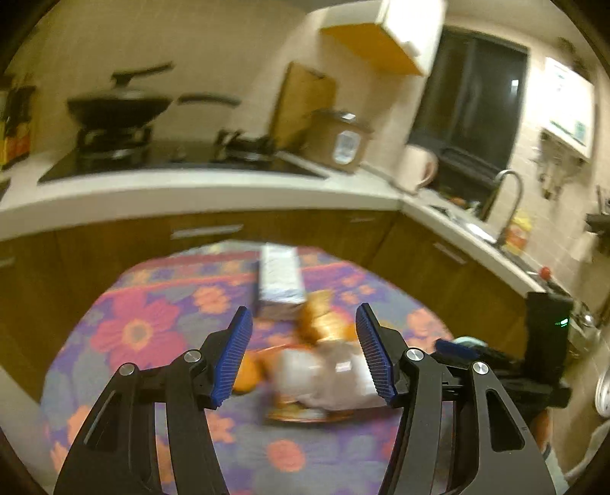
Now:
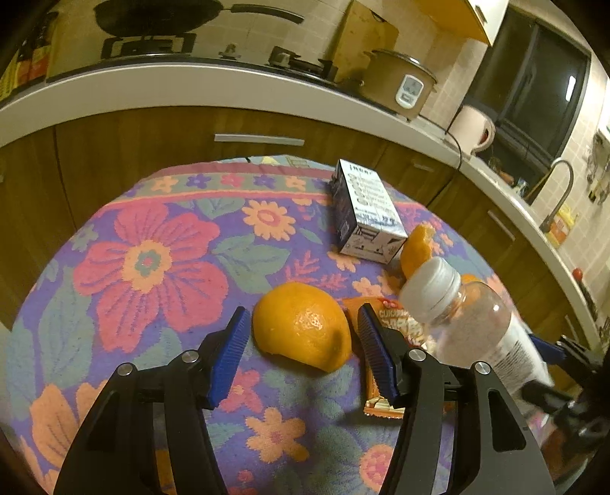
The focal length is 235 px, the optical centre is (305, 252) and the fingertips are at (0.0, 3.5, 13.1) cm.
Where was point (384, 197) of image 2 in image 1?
[293, 272]
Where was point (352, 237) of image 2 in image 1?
[266, 308]
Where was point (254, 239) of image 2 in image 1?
[203, 314]
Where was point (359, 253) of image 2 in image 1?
[274, 316]
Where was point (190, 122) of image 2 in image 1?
[153, 225]
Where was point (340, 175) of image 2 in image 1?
[261, 259]
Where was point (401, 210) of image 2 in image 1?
[322, 273]
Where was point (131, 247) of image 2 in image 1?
[126, 323]
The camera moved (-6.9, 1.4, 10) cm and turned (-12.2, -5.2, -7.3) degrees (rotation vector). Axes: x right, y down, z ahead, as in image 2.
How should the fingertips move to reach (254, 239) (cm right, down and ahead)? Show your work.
In image 1: (203, 314)
Lens distortion: too large to triangulate
Estimated depth ≈ 19.2 cm
Right of the camera = (x − centre x) × depth ÷ focal length = (254 − 305) × 19.2 ÷ 235 = -4.2 cm
Down from the camera = (y − centre y) × depth ÷ focal length = (239 − 252) × 19.2 ÷ 235 = -1.1 cm
From the fingertips = (right, down, depth) − fingertips = (-4.2, -1.1, 19.2) − (0.0, 3.5, 13.1) = (-4.2, -4.6, 6.1) cm
Would the fingertips close on that exact spot? no
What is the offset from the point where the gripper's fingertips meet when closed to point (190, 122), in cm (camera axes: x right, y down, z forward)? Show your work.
In image 1: (153, 225)
Lens distortion: too large to triangulate
Estimated depth ≈ 23.3 cm
Right of the camera ≈ -14.2 cm
Down from the camera ≈ -16.2 cm
From the fingertips = (right, down, depth) − fingertips = (-14.2, -16.2, 23.3) − (0.0, 3.5, 13.1) = (-14.2, -19.7, 10.2) cm
Would the fingertips close on that exact spot? no
